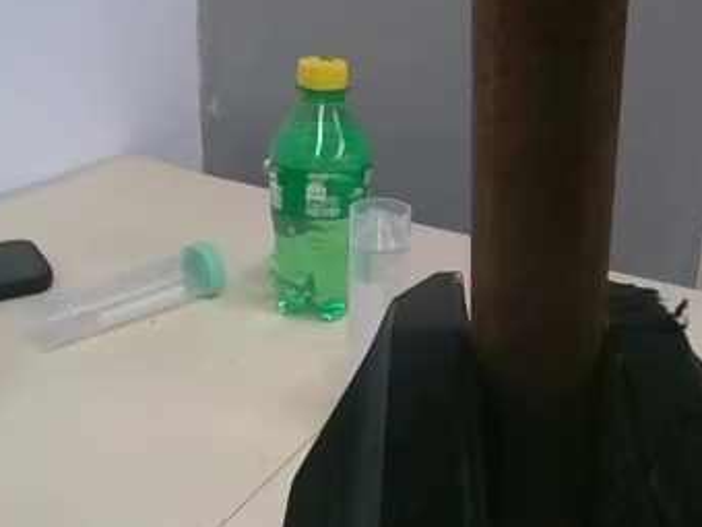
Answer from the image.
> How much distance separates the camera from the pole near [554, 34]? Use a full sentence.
The pole near [554, 34] has a depth from the camera of 64 mm.
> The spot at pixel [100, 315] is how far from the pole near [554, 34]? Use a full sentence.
The distance from the pole near [554, 34] to the spot at pixel [100, 315] is 483 mm.
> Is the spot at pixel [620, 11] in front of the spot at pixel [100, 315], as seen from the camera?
yes
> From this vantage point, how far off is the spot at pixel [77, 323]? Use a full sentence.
Relative to the camera, the spot at pixel [77, 323] sits at a depth of 508 mm.
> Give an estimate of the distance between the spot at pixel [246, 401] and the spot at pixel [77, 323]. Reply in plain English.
Straight-line distance, the spot at pixel [246, 401] to the spot at pixel [77, 323]: 129 mm.
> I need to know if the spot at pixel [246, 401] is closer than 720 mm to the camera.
yes
